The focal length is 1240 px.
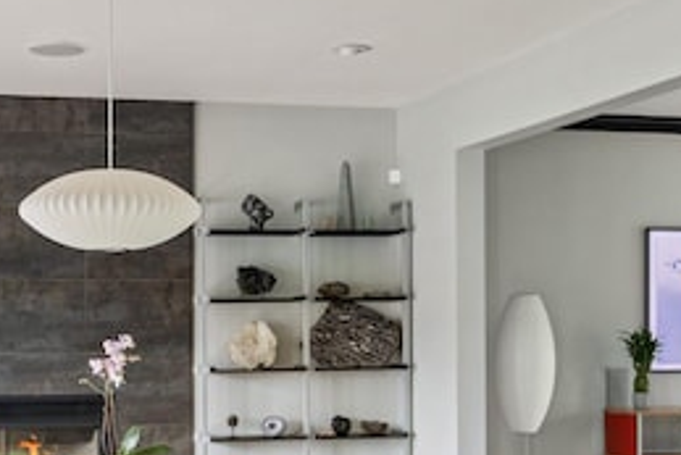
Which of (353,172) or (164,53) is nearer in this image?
(164,53)

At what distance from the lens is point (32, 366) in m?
7.15

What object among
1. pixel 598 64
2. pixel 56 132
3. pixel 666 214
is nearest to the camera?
pixel 598 64

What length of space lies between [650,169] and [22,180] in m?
4.21

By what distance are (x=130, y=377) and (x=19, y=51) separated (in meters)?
2.17

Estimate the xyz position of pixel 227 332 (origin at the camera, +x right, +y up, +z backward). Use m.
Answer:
(-0.70, -0.65, -7.63)

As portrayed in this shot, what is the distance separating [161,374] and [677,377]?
354 cm

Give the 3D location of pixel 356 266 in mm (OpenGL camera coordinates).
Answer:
(93, -254, -7941)

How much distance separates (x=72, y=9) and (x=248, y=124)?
2.47 m

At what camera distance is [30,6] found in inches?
210

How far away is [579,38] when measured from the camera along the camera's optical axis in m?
6.00

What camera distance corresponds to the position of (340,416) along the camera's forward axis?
7.67 meters

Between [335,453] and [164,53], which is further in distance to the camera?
[335,453]

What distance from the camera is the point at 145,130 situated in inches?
297

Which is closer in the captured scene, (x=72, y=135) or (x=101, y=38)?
(x=101, y=38)

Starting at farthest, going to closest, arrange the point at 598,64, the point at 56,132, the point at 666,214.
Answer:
the point at 666,214
the point at 56,132
the point at 598,64

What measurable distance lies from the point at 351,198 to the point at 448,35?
6.24 ft

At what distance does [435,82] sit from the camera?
726 cm

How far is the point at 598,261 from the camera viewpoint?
8.55m

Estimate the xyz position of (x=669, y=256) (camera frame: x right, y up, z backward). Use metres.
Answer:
(2.18, -0.21, -8.70)

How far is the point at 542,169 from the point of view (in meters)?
8.45

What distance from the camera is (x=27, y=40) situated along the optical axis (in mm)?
5933

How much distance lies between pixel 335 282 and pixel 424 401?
0.91m
